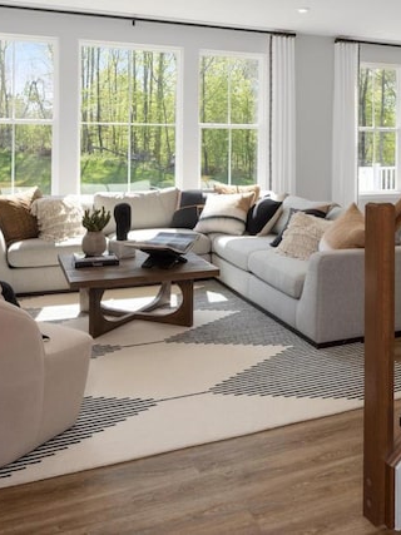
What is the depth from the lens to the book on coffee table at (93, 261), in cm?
462.5
